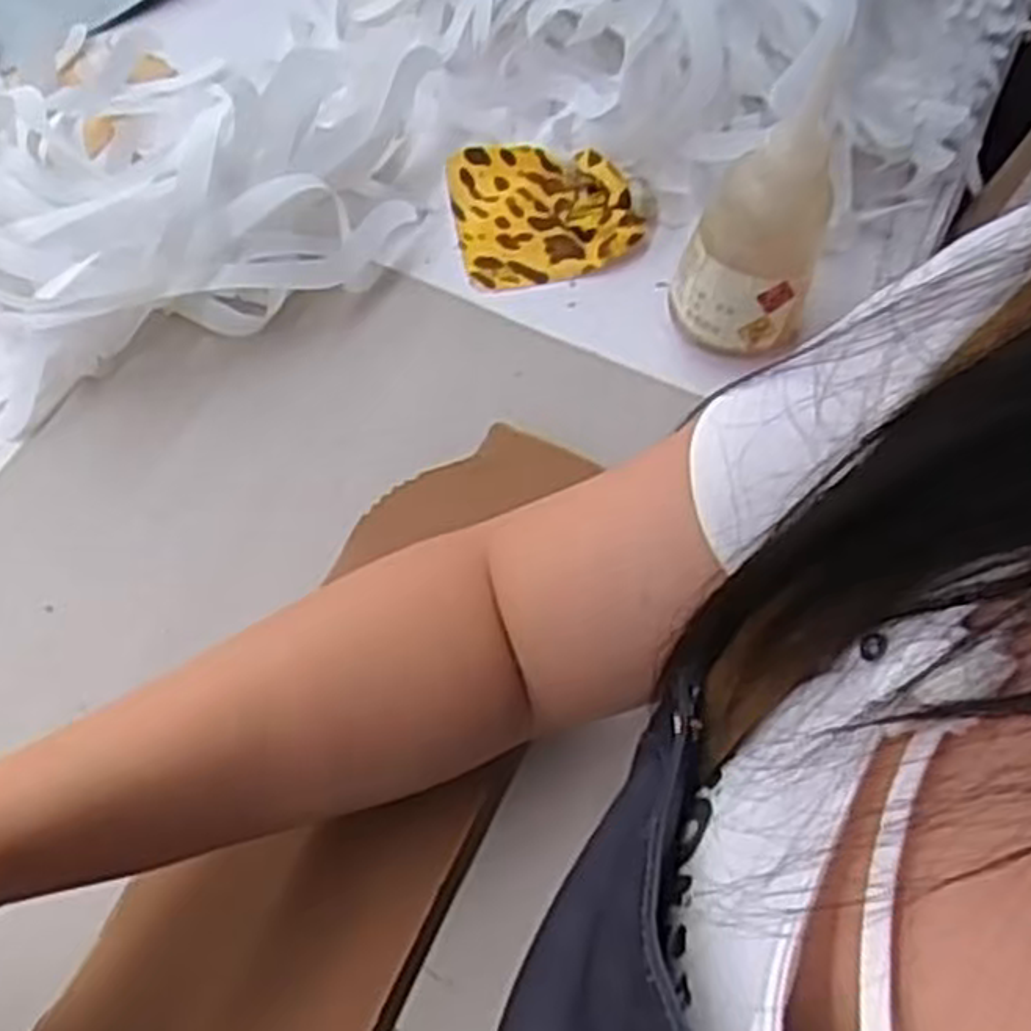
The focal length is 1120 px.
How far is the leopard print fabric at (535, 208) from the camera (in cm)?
63.2
